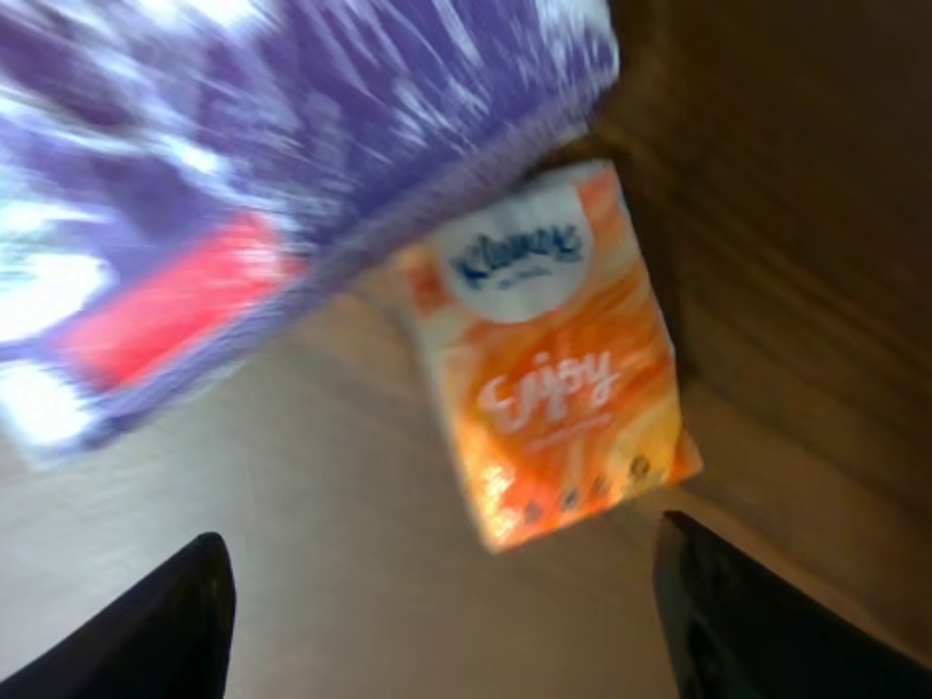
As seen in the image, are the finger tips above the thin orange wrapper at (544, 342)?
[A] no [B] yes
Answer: [A]
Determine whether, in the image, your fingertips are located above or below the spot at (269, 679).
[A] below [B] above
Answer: [B]
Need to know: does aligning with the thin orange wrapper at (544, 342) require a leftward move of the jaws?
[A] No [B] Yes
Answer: [A]
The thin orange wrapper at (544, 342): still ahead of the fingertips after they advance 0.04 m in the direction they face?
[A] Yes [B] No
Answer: [A]
